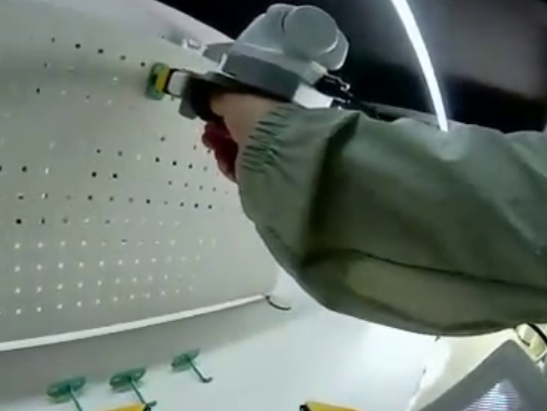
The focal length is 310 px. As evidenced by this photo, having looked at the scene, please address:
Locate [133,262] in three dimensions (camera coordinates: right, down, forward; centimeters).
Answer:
(-17.1, 6.7, 35.4)

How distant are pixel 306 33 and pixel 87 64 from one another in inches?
8.23

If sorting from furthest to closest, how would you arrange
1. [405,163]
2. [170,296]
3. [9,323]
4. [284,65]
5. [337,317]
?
[337,317] → [170,296] → [9,323] → [284,65] → [405,163]

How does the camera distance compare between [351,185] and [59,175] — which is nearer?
[351,185]

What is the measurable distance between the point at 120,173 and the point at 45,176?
86 millimetres

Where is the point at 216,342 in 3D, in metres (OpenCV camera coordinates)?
(-0.078, 0.193, 0.408)

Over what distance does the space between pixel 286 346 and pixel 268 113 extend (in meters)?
0.38

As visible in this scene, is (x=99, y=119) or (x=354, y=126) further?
(x=99, y=119)

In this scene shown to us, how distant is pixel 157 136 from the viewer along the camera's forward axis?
33.8cm

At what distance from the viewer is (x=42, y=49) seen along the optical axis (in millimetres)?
205

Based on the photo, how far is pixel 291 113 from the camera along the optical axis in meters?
0.18

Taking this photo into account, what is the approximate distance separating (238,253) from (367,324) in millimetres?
347

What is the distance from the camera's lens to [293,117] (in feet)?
0.59

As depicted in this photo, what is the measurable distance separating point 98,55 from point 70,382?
32.7 centimetres

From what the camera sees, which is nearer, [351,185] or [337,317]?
[351,185]

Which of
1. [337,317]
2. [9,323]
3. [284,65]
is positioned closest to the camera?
[284,65]

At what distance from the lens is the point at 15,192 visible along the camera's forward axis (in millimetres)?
220

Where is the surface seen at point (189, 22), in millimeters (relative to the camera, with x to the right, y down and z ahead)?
(-800, -2043, 2936)

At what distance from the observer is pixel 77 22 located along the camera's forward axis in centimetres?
22.3

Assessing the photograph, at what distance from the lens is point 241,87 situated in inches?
8.41

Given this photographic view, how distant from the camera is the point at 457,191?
128mm

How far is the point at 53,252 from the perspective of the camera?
265mm

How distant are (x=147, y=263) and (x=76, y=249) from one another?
10.3cm
